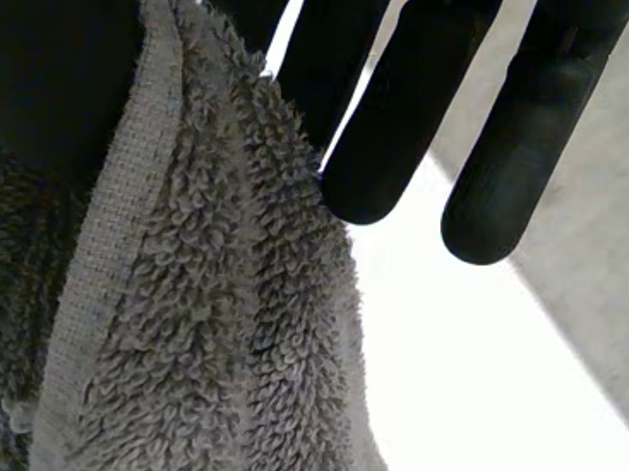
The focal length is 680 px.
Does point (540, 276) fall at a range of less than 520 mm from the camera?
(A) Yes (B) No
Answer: (B)
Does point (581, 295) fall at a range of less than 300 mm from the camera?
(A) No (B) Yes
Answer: (A)
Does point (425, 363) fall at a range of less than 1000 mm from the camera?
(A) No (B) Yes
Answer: (B)
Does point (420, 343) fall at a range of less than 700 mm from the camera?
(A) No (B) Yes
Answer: (B)
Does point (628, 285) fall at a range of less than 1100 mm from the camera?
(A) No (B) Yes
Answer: (B)
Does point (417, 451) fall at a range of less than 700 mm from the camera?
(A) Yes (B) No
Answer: (A)
